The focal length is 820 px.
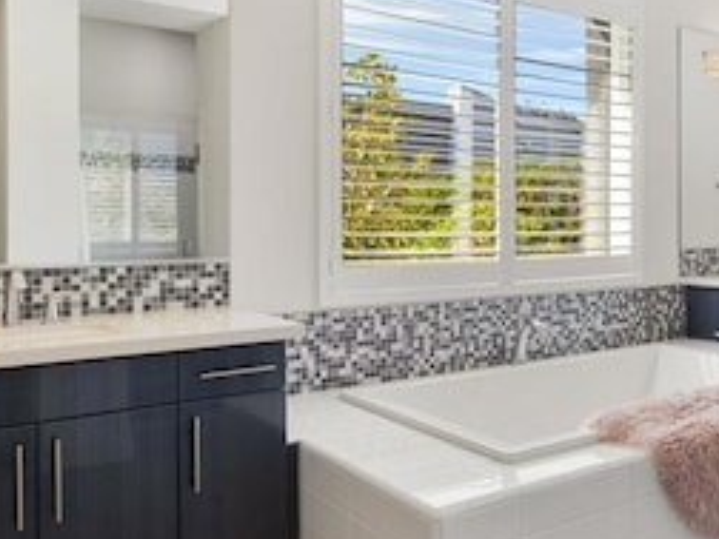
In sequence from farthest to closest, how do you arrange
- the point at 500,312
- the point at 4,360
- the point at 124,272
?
the point at 500,312
the point at 124,272
the point at 4,360

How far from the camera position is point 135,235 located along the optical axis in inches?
119

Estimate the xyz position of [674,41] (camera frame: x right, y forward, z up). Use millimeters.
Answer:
(1744, 4218, 1273)

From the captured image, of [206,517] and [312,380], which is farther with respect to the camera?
[312,380]

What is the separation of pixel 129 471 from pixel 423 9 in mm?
2102

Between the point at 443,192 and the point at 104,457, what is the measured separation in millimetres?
1713

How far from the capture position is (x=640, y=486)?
90.1 inches

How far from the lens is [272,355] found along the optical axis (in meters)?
2.61

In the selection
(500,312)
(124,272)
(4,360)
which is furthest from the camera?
(500,312)

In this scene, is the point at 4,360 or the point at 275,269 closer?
the point at 4,360

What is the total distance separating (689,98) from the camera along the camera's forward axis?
4.26 m

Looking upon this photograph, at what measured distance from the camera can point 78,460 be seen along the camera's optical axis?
2360mm

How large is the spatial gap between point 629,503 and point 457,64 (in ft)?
6.69

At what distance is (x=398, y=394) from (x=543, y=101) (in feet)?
5.16

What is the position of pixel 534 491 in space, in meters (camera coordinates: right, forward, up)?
(0.46, 2.08, -0.57)

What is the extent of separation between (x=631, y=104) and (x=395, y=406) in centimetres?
216

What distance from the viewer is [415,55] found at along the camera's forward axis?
3.41 m

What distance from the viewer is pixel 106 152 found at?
2993mm

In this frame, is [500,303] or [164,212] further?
[500,303]

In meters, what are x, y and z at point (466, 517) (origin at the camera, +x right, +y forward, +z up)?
(0.27, 1.97, -0.59)

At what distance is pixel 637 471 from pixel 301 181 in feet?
5.46

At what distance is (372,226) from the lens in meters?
3.36

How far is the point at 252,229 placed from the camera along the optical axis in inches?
124
